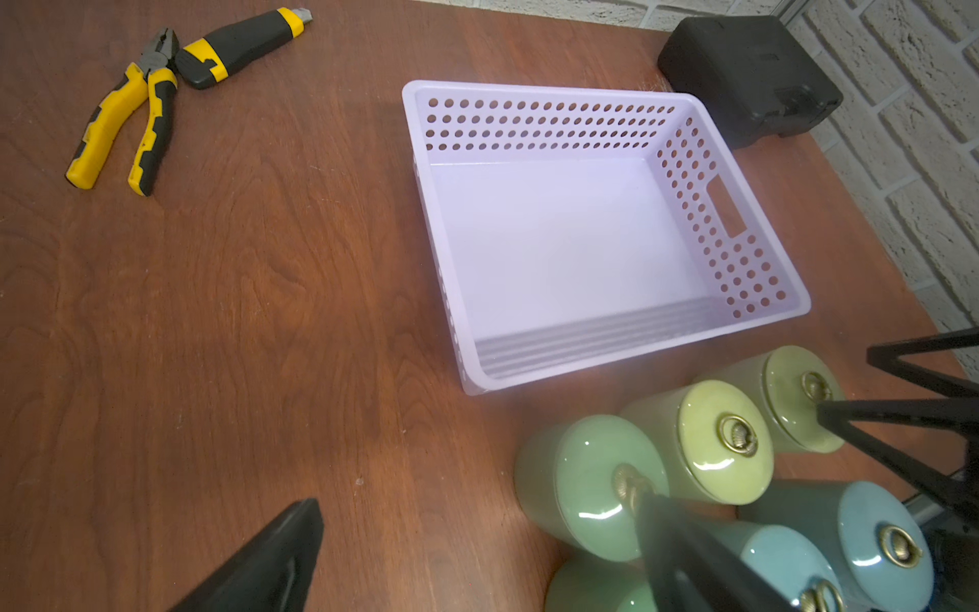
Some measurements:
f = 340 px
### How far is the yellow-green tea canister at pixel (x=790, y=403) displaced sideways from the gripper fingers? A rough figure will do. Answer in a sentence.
The side-to-side move that centers the gripper on the yellow-green tea canister at pixel (x=790, y=403) is 24 centimetres right.

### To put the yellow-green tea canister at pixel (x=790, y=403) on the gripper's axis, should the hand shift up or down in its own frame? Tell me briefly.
Move down.

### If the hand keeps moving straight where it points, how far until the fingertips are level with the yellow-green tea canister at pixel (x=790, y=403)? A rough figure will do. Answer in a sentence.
Only counting the approach direction, the yellow-green tea canister at pixel (x=790, y=403) is forward of the fingertip plane by 15 centimetres.

